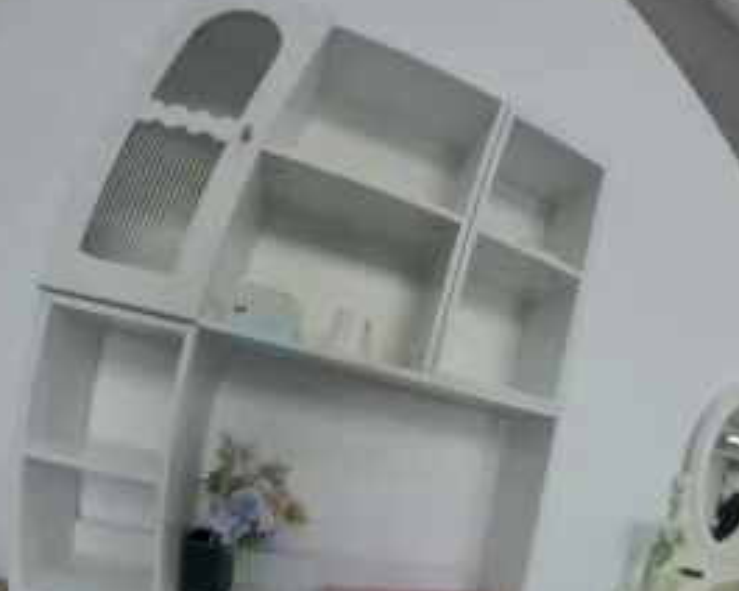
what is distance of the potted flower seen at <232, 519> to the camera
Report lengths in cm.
105.0 cm.
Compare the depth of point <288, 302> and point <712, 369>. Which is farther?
Point <712, 369>.
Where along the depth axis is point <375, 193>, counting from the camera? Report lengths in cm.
112.7 cm.
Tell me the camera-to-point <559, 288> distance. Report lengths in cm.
127.0 cm.
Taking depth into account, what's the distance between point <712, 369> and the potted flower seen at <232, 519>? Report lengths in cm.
207.4 cm.
